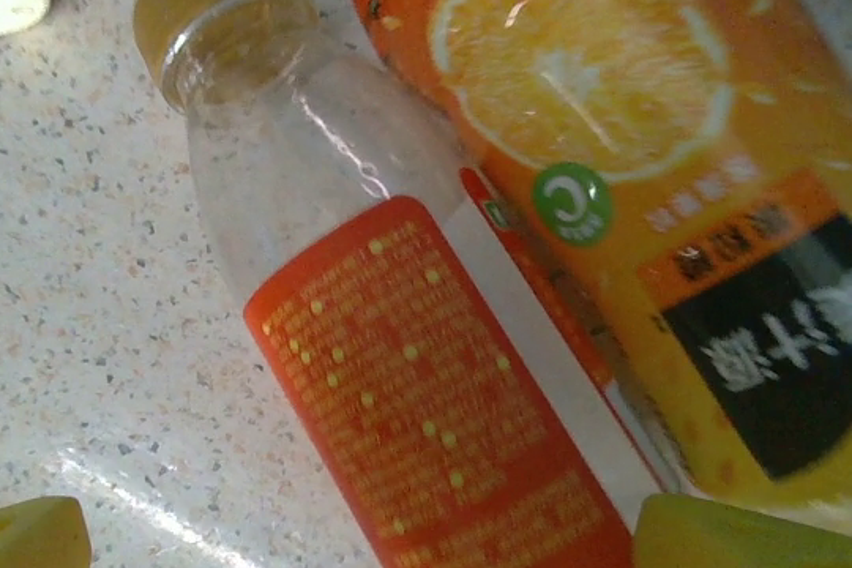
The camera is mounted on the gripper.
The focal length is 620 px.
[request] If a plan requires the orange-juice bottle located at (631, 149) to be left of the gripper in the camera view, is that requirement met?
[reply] no
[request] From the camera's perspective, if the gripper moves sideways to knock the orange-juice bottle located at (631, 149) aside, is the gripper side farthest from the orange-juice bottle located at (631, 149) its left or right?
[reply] left
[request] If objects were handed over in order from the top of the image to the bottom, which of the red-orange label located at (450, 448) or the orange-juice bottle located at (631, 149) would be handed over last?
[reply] the red-orange label
